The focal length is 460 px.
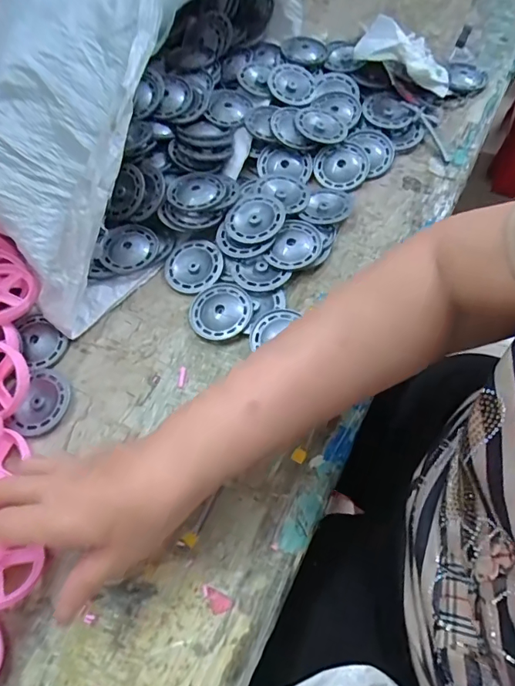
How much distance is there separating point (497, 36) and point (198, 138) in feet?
1.338

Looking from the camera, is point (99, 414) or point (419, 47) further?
point (419, 47)

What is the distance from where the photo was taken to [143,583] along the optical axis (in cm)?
32.8

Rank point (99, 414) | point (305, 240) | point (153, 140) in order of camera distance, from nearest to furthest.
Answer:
1. point (99, 414)
2. point (305, 240)
3. point (153, 140)

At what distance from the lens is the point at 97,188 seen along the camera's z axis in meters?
0.377

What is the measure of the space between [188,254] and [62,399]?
17.7 centimetres

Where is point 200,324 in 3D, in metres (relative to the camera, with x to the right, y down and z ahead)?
(-0.052, -0.017, 0.417)

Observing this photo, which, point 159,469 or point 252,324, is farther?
point 252,324

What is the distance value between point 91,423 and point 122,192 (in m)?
0.230

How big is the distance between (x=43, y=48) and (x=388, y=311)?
36.8 centimetres

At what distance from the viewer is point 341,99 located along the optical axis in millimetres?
513

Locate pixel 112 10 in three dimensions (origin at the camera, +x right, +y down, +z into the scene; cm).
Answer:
(-13.0, -29.7, 40.9)

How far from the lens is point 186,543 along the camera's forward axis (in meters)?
0.338

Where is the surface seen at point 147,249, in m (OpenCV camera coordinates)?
(-0.108, -0.092, 0.449)

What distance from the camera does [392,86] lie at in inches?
20.23

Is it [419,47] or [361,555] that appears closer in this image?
[361,555]

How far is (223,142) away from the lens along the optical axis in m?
0.480

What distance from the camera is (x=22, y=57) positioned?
15.18 inches

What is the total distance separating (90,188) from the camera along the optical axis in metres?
0.375

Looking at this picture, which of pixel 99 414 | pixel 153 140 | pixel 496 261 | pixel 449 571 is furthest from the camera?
pixel 153 140

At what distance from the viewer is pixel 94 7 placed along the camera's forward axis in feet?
1.332

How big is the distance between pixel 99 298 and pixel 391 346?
28.3cm

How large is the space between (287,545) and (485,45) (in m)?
0.613
